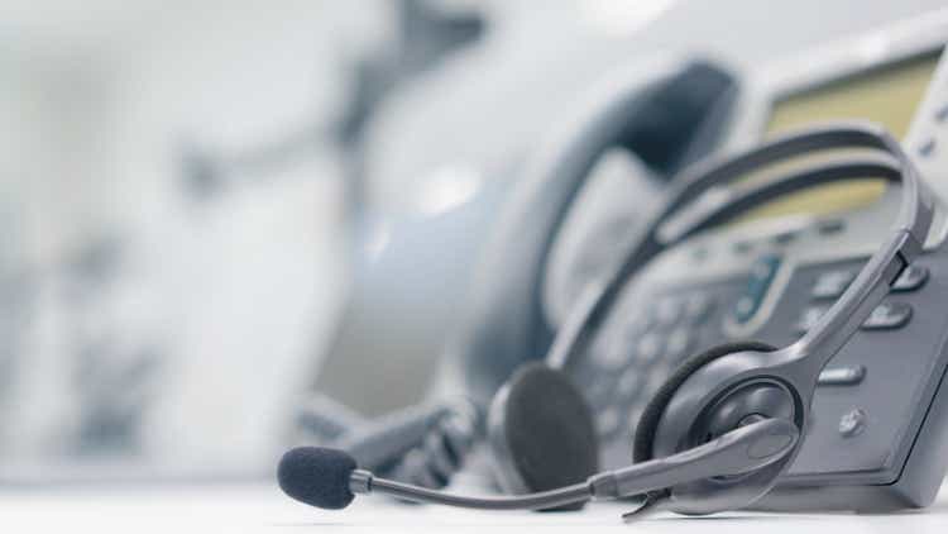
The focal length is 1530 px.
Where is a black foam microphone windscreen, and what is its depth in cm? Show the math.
Pixel: (317, 476)
Opposite edges: (279, 466), (354, 495)
Size in pixels = sqrt((354 - 279)^2 + (495 - 466)^2) = 80 px
Actual size ≈ 2.5 cm
Distance = focal length * actual size / size in pixels = 1530 * 2.5 / 80 = 47.8 cm
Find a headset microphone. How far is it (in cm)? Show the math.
Pixel: (631, 480)
Opposite edges: (282, 487), (790, 449)
Size in pixels = sqrt((790 - 282)^2 + (487 - 449)^2) = 509 px
Actual size ≈ 14.3 cm
Distance = focal length * actual size / size in pixels = 1530 * 14.3 / 509 = 43.0 cm
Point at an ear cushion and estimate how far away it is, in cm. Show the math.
Pixel: (674, 386)
Opposite edges: (632, 444), (748, 341)
Size in pixels = sqrt((748 - 632)^2 + (444 - 341)^2) = 155 px
Actual size ≈ 4.6 cm
Distance = focal length * actual size / size in pixels = 1530 * 4.6 / 155 = 45.4 cm
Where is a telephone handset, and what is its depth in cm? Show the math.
Pixel: (551, 198)
Opposite edges: (455, 370), (695, 63)
Size in pixels = sqrt((695 - 455)^2 + (370 - 63)^2) = 390 px
Actual size ≈ 19.4 cm
Distance = focal length * actual size / size in pixels = 1530 * 19.4 / 390 = 76.1 cm
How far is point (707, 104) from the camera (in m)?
0.756
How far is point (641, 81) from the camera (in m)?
0.794
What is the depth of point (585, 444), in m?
0.542
